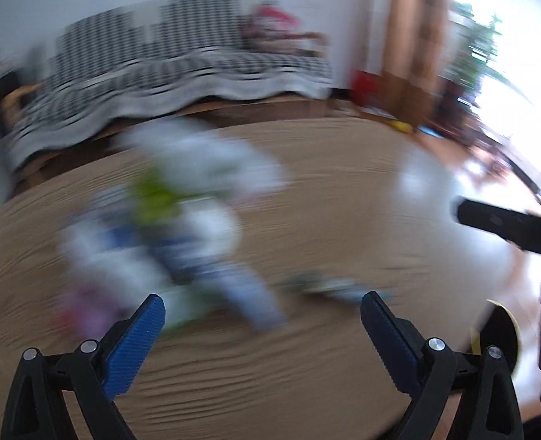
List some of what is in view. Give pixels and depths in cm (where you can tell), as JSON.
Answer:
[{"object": "flat bluish wrapper", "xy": [330, 284], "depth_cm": 24.1}, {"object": "bin", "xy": [500, 338]}, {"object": "round wooden table", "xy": [298, 385], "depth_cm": 17.3}]

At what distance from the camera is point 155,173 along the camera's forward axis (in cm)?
20.1

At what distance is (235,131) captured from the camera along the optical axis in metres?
0.474

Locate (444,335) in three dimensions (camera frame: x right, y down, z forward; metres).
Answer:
(0.202, 0.130, 0.202)

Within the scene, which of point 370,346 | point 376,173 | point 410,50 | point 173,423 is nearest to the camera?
point 173,423

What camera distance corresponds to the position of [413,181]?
406 mm

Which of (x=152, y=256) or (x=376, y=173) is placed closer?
(x=152, y=256)

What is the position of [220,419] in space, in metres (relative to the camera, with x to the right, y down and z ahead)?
(-0.039, 0.163, 0.145)

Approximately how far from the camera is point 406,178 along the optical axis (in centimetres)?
41.1

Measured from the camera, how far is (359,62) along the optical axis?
6.460 ft

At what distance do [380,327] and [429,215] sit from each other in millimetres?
343

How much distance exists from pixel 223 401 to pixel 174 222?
170 millimetres

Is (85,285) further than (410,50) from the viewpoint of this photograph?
No

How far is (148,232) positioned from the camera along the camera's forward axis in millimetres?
223

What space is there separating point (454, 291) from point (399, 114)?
2.166 metres

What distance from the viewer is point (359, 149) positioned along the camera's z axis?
1.520 ft

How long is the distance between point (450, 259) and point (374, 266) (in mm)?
140

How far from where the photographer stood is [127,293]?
16.7 centimetres
